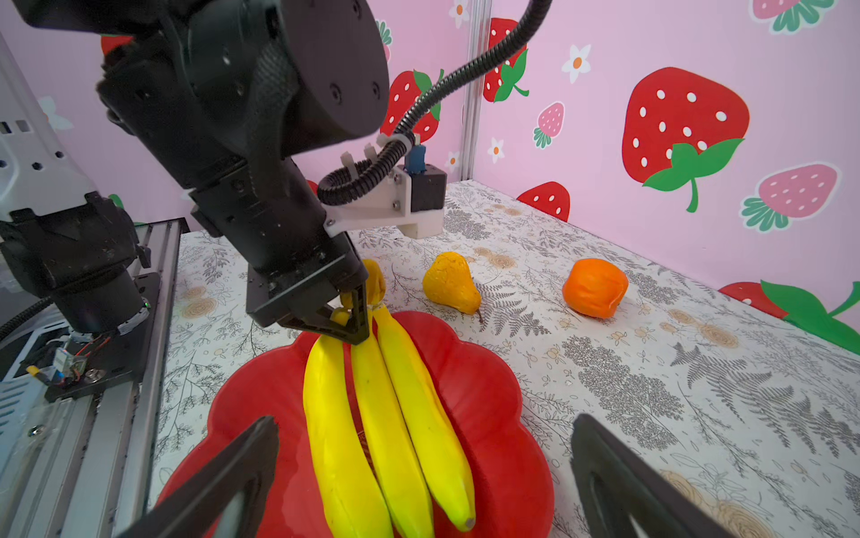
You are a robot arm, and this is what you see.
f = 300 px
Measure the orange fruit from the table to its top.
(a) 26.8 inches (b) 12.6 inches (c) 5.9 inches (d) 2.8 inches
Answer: (d) 2.8 inches
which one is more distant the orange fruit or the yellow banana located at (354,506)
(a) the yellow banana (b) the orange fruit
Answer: (b) the orange fruit
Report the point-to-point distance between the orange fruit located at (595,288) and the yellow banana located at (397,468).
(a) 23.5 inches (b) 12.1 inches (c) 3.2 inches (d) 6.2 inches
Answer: (b) 12.1 inches
